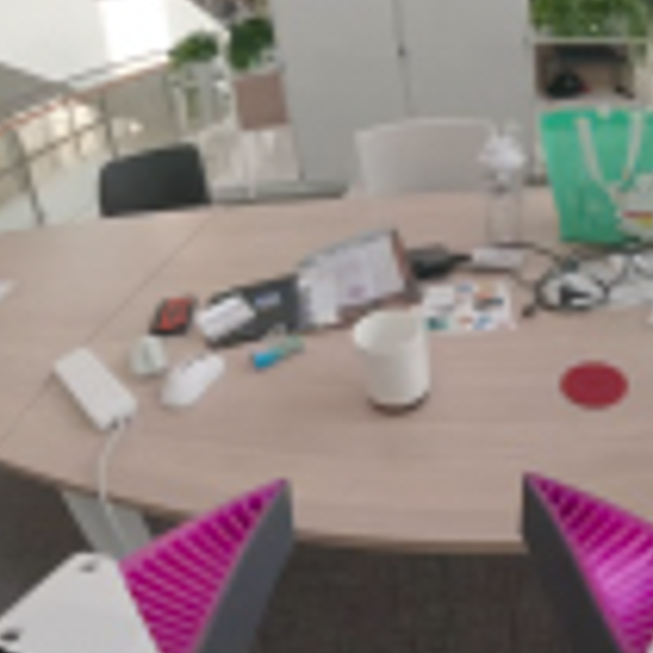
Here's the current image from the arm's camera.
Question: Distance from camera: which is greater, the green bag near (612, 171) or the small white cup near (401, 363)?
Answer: green bag

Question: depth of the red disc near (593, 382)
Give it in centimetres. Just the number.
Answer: 65.2

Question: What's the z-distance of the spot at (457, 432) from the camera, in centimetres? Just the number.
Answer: 64.0

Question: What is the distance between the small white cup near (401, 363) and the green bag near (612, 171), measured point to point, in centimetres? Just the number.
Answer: 57.6

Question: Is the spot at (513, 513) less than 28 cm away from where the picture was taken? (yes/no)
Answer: No

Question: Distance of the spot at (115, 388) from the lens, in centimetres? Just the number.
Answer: 80.9

